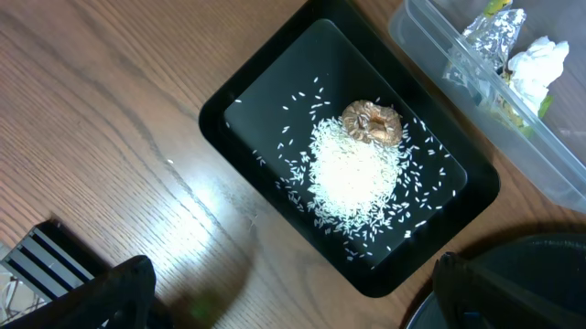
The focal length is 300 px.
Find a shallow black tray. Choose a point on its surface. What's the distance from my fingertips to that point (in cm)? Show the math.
Where the fingertips would meet: pixel (292, 270), depth ≈ 9.5 cm
Shallow black tray: pixel (298, 68), depth ≈ 31.6 cm
Forward = object depth − fingertip depth = 31.6 − 9.5 = 22.1 cm
Right of the fingertips ≈ 0.4 cm
Down from the fingertips ≈ -13.6 cm
Distance = √(forward² + right² + down²) = √(22.1² + 0.4² + (-13.6)²) = 26.0 cm
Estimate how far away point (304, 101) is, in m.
0.321
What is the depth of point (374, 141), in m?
0.313
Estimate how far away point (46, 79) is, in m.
0.317
